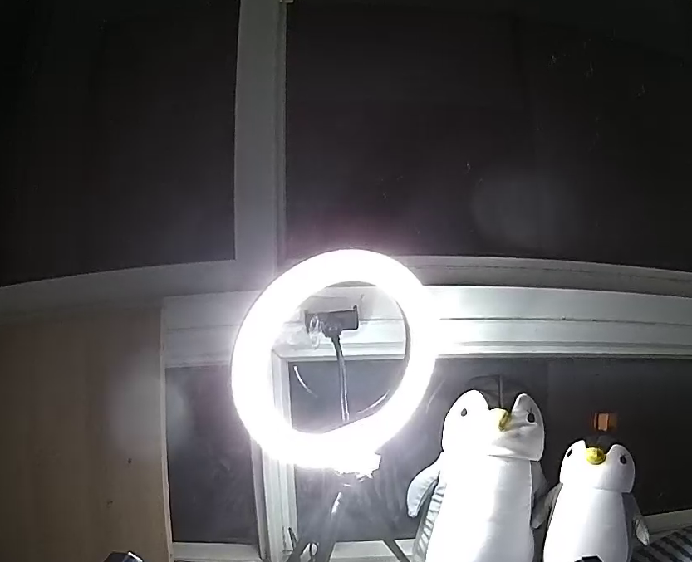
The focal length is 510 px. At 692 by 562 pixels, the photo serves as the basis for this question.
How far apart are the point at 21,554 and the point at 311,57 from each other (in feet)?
2.814

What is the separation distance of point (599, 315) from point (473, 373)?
20.8cm

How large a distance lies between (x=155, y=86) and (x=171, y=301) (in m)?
0.345

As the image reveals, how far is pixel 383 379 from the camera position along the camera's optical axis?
705mm

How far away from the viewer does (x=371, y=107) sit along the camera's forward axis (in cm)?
75.0

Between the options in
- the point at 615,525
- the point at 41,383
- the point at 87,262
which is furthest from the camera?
the point at 87,262

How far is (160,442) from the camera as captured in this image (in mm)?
605

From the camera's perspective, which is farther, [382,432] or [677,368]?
[677,368]

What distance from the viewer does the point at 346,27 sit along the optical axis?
29.92 inches

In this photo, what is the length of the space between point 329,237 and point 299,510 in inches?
15.73

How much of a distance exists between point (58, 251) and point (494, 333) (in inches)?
25.65

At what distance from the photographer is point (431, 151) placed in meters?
0.747

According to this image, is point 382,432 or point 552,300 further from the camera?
point 552,300

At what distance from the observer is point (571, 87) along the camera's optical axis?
766 millimetres

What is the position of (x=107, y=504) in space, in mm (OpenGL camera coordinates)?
(-321, -278, -580)

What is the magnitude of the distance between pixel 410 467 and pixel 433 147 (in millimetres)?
477

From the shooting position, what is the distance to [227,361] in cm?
69.8

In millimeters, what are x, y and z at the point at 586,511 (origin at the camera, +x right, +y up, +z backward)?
(301, -269, -535)

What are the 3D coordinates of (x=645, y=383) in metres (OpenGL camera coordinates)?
(0.493, -0.143, -0.729)

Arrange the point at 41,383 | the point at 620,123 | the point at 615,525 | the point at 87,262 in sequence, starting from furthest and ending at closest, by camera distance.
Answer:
the point at 620,123, the point at 87,262, the point at 41,383, the point at 615,525

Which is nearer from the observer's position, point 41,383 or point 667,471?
point 41,383

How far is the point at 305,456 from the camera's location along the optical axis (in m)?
0.564

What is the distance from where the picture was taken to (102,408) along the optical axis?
614mm
